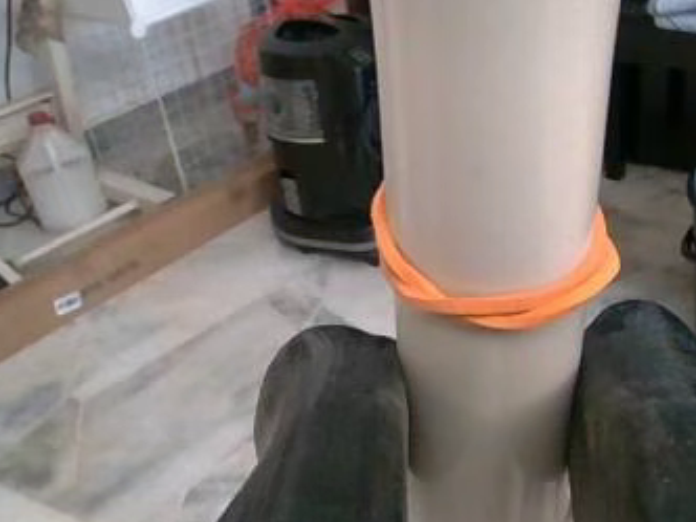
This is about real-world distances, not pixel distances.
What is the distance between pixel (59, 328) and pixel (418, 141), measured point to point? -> about 156.6 centimeters
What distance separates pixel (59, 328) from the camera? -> about 155.1 centimeters
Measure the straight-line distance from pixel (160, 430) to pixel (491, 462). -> about 123.3 centimeters
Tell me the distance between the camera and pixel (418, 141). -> about 7.5 centimeters
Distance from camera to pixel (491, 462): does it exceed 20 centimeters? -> no
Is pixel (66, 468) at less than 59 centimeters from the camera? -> no
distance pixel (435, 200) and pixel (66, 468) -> about 126.2 centimeters
